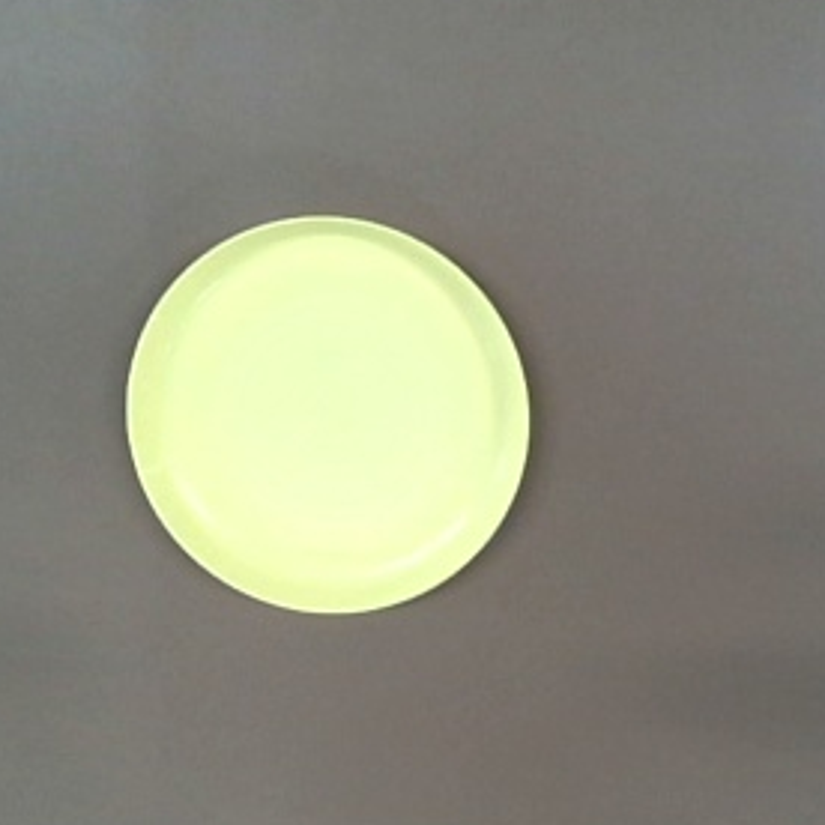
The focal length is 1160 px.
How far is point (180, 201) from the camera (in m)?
0.522
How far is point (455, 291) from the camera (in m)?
0.524
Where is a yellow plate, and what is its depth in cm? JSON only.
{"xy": [330, 413], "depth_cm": 54.4}
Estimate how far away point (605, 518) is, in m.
0.559
